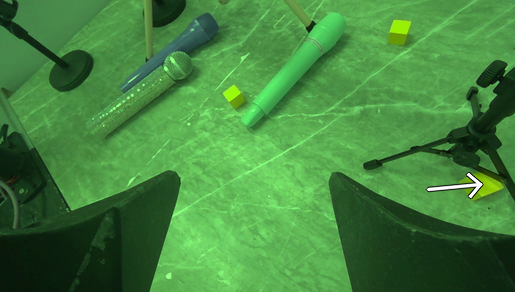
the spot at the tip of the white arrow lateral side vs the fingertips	right
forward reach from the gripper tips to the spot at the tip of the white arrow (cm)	7.2
